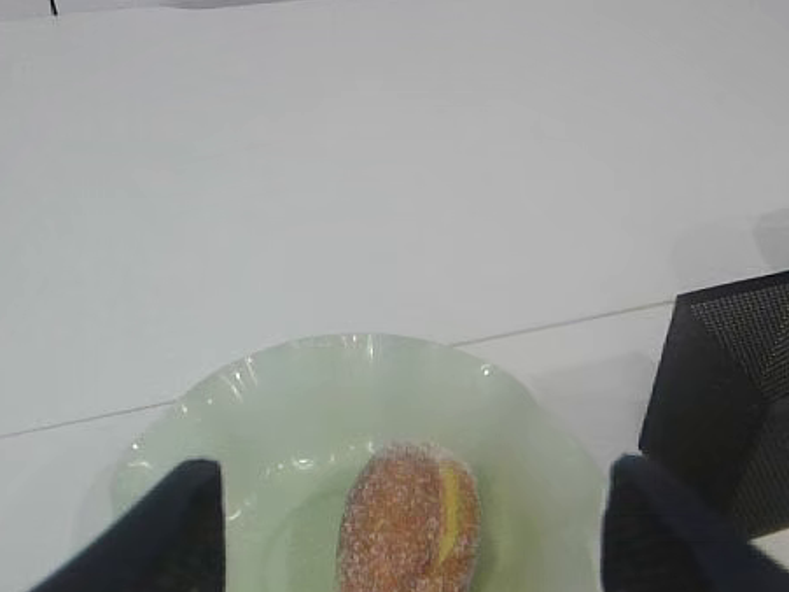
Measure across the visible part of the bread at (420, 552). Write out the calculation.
Real size ~ 5.7 cm
Edge pixels: (340, 540), (475, 561)
Size in pixels = sqrt((475 - 340)**2 + (561 - 540)**2) = 137 px
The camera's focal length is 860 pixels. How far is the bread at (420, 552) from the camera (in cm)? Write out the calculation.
Depth = focal length * real size / size in pixels = 860 * 5.7 / 137 = 35.8 cm
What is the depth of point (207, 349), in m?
0.533
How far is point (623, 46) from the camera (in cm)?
86.7
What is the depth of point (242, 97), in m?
0.786
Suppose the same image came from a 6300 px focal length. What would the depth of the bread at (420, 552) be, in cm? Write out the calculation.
Depth = focal length * real size / size in pixels = 6300 * 5.7 / 137 = 262.1 cm
